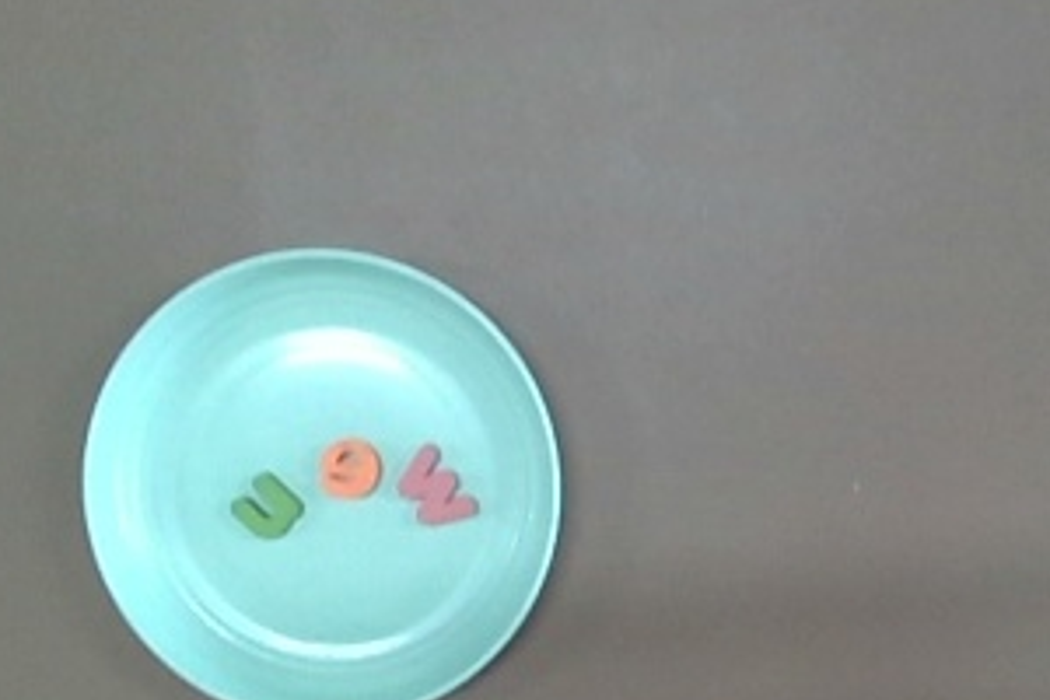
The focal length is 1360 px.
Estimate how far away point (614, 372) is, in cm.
57.9
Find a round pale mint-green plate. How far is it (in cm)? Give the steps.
Position in the image: (323, 596)
Endpoints: (85, 486), (558, 486)
Size in the image = 558 - 85 = 473 px
True size ~ 19.7 cm
Depth = focal length * true size / size in the image = 1360 * 19.7 / 473 = 56.6 cm
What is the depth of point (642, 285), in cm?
57.5
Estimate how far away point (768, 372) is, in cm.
57.8
